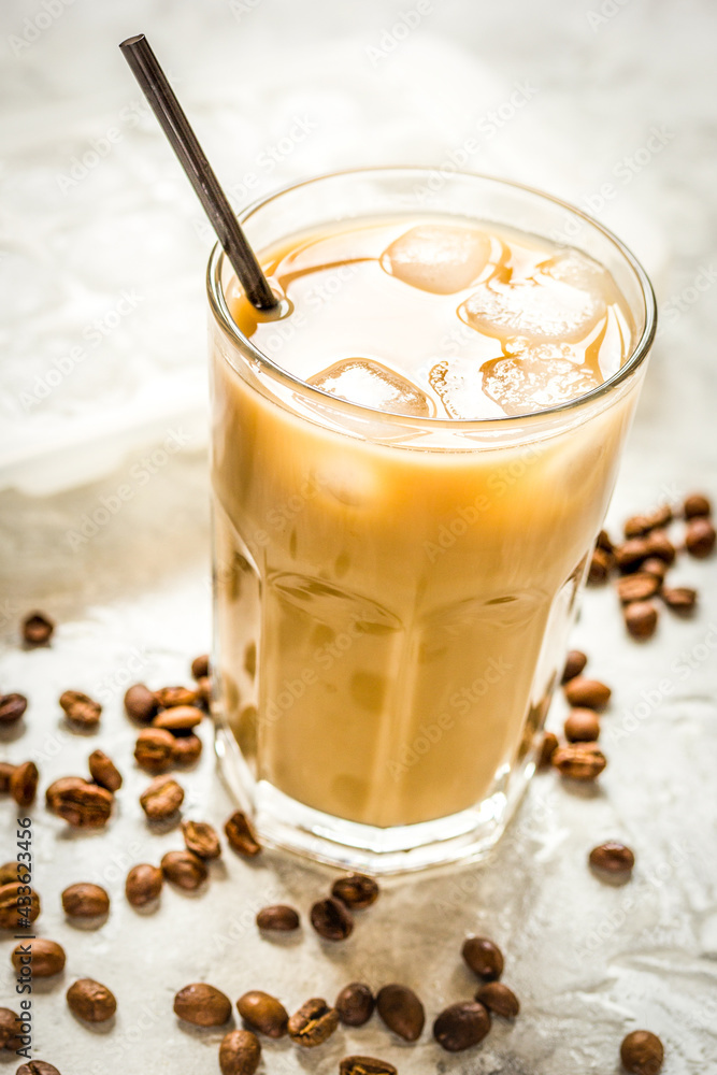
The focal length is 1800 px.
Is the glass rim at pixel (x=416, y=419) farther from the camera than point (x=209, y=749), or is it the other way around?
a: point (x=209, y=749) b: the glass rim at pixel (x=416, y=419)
a
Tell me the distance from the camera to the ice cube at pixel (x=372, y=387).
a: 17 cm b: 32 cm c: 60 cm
b
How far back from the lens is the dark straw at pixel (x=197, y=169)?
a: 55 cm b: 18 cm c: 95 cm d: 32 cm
d
